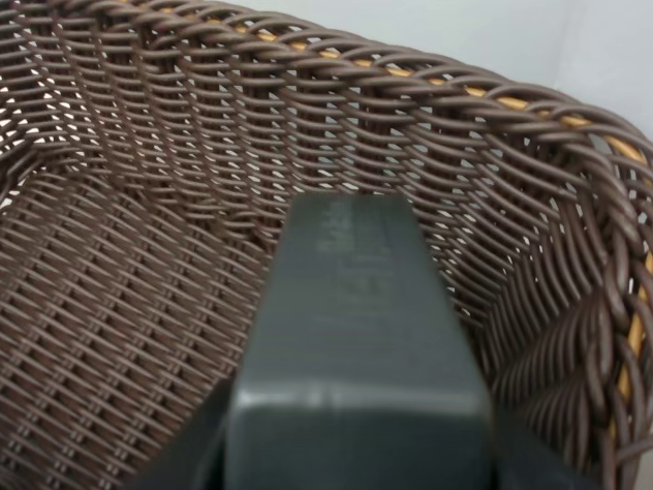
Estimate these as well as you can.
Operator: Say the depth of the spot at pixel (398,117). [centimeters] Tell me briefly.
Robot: Maybe 19.2 centimetres.
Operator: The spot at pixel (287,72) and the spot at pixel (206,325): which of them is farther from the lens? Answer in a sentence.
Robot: The spot at pixel (206,325) is further away.
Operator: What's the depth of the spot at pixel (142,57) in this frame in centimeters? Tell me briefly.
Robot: Estimated at 22.7 centimetres.
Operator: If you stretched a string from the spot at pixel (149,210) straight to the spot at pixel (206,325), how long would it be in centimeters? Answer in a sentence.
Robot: That's roughly 6.6 centimetres.
